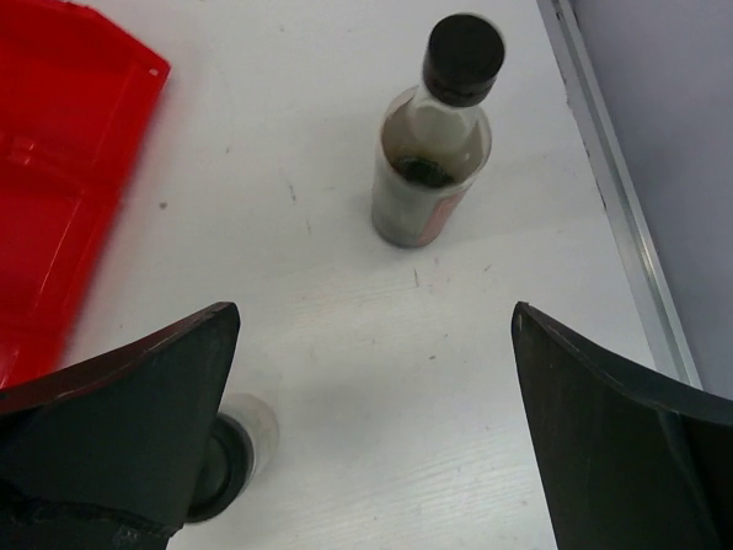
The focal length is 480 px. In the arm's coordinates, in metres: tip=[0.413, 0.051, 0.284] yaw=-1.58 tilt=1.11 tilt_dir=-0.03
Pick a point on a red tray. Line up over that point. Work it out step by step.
Red tray: at (80, 83)
Going straight down, the gripper lands at: (372, 350)
Error right in the picture ≈ -0.269 m
Error up in the picture ≈ 0.232 m
Picture right, in the arm's axes = (cos(yaw), sin(yaw)) = (cos(-1.58), sin(-1.58)) = (-0.009, -1.000)
Picture up, in the arm's axes = (-sin(yaw), cos(yaw)) = (1.000, -0.009)
Move = error right · picture right + error up · picture up = -0.269 · (-0.009, -1.000) + 0.232 · (1.000, -0.009) = (0.234, 0.267) m
Target = tip + move = (0.413, 0.051) + (0.234, 0.267) = (0.647, 0.318) m
Distance to move = √(0.234² + 0.267²) = 0.355 m
Lined up before moving (within 0.02 m)? 0.355 ≥ 0.02, so no
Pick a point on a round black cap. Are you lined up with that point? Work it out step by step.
Round black cap: at (465, 52)
Going straight down, the gripper lands at: (372, 350)
Error right in the picture ≈ 0.034 m
Error up in the picture ≈ 0.106 m
Picture right, in the arm's axes = (cos(yaw), sin(yaw)) = (cos(-1.58), sin(-1.58)) = (-0.009, -1.000)
Picture up, in the arm's axes = (-sin(yaw), cos(yaw)) = (1.000, -0.009)
Move = error right · picture right + error up · picture up = 0.034 · (-0.009, -1.000) + 0.106 · (1.000, -0.009) = (0.106, -0.035) m
Target = tip + move = (0.413, 0.051) + (0.106, -0.035) = (0.519, 0.016) m
Distance to move = √(0.106² + (-0.035)²) = 0.112 m
Lined up (within 0.02 m)? 0.112 ≥ 0.02, so no
